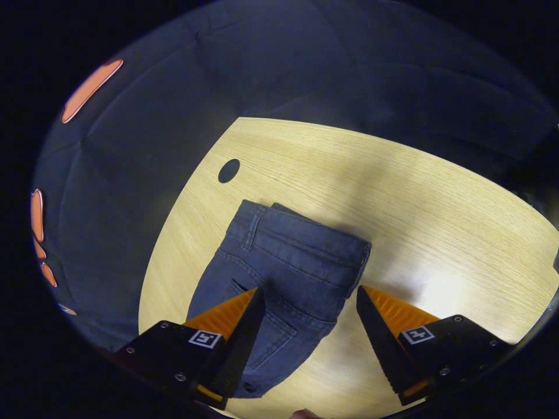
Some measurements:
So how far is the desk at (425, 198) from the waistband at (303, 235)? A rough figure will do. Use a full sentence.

In the real scene, the desk at (425, 198) and the waistband at (303, 235) are separated by 15 cm, point to point.

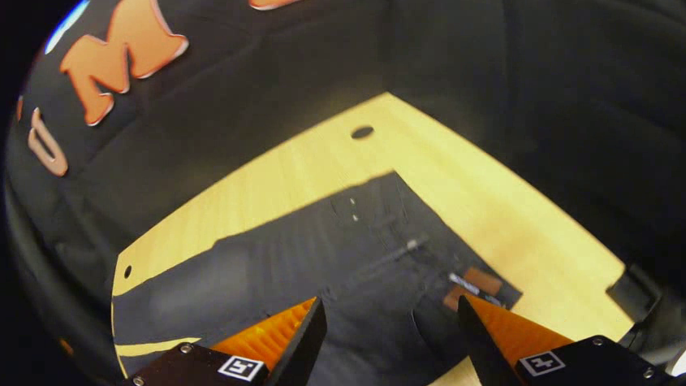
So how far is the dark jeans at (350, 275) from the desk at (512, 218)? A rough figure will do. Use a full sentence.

In the real scene, the dark jeans at (350, 275) and the desk at (512, 218) are separated by 26 cm, point to point.

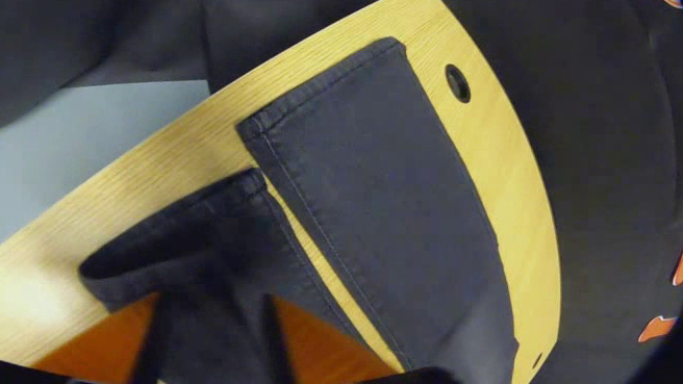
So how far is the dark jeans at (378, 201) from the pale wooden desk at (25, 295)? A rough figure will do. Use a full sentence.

In the real scene, the dark jeans at (378, 201) and the pale wooden desk at (25, 295) are separated by 27 cm, point to point.

